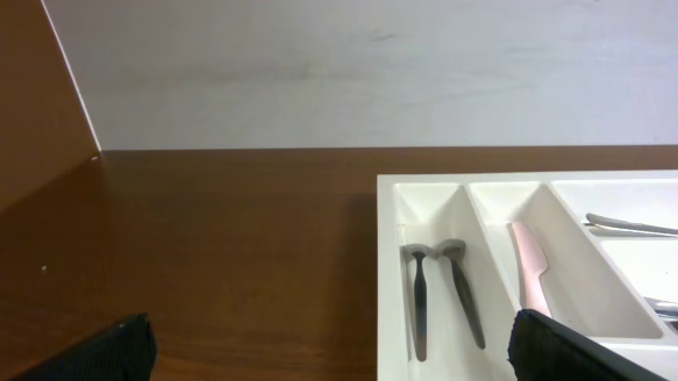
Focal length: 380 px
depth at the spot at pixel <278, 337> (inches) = 12
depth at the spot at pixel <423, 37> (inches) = 21
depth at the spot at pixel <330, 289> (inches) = 13
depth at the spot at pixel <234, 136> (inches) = 26
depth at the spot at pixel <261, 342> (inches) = 12
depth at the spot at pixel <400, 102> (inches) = 23
